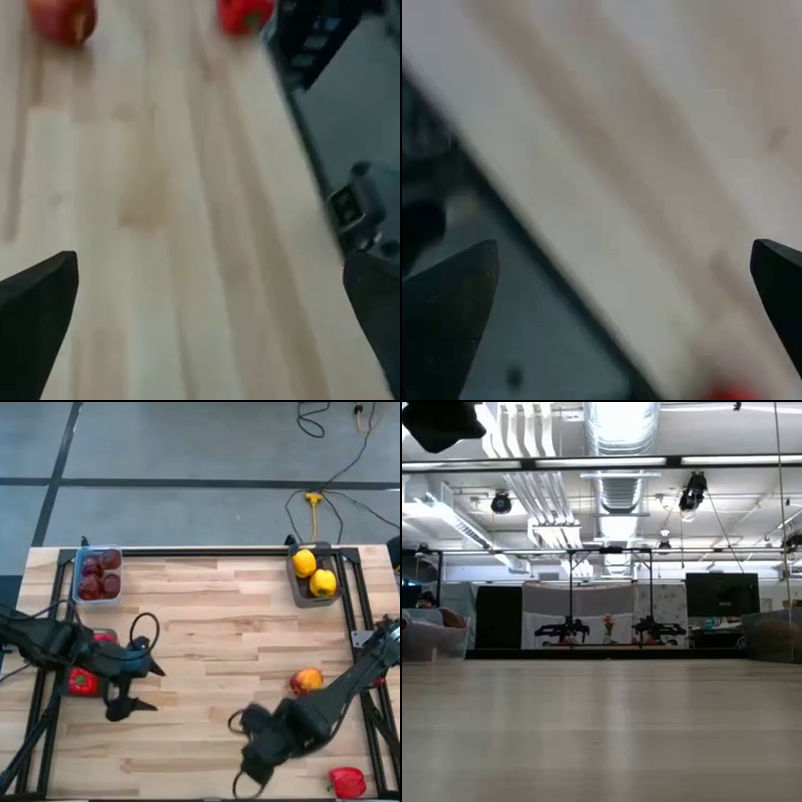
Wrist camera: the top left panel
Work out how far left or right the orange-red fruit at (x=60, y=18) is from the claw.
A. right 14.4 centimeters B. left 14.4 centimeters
B.
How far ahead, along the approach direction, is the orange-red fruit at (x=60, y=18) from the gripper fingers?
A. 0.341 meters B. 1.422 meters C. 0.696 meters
A.
